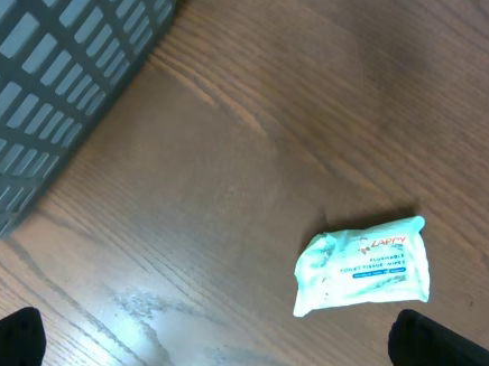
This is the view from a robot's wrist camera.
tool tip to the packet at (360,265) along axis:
21cm
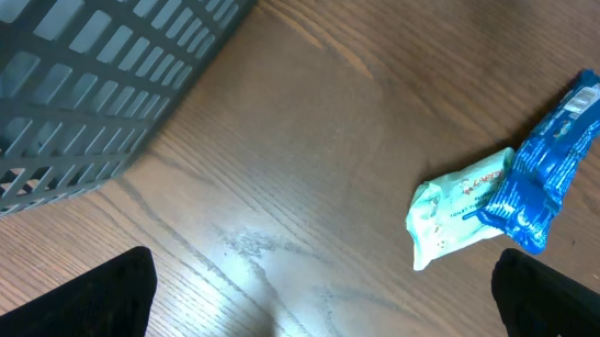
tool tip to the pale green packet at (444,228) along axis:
19cm
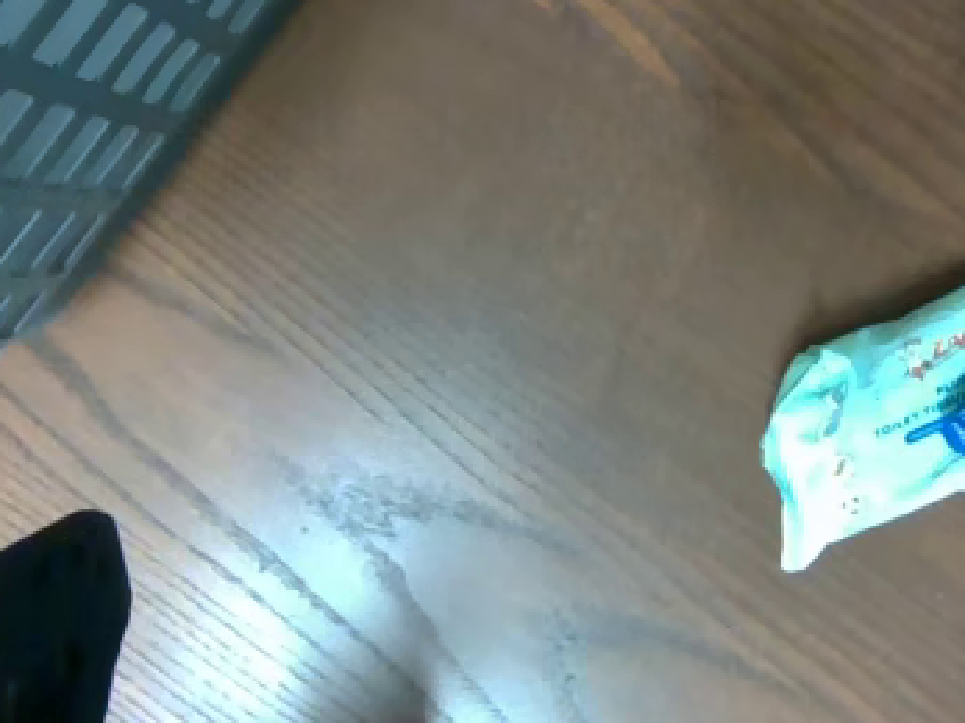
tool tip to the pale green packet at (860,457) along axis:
19cm
